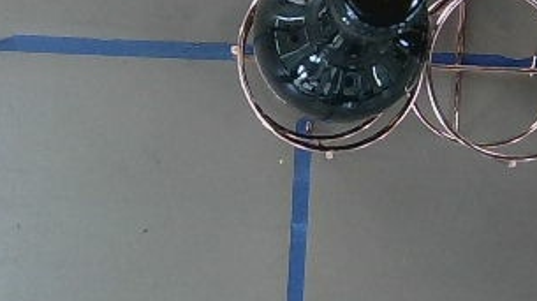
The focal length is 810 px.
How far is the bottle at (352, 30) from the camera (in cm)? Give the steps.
Actual size ≈ 6.9 cm
Edges: (253, 34), (428, 27)
Size in pixels = √((428 − 253)² + (34 − 27)²) = 175 px
Depth = focal length × actual size / size in pixels = 810 × 6.9 / 175 = 31.9 cm
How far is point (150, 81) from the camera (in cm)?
48.2
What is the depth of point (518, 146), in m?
0.49
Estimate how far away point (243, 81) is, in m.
0.41
